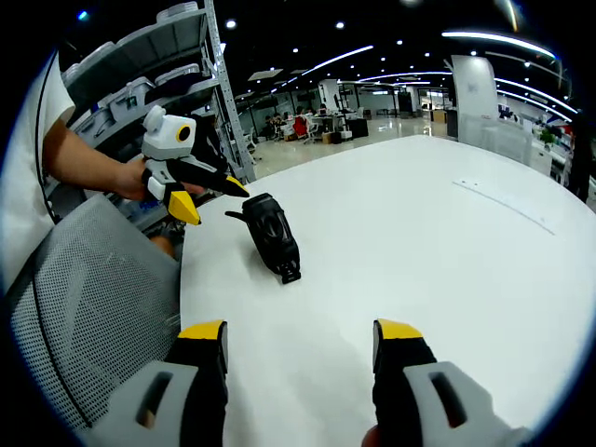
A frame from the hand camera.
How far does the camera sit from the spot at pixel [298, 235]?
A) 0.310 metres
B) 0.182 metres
A)
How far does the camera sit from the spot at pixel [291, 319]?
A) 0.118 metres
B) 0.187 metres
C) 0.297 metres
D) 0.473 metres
B)
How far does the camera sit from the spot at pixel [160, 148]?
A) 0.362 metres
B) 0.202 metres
B)
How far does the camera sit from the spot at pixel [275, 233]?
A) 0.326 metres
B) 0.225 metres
B)
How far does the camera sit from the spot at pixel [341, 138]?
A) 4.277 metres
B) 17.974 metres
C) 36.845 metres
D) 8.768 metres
A)
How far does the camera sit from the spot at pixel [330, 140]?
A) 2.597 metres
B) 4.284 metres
B)
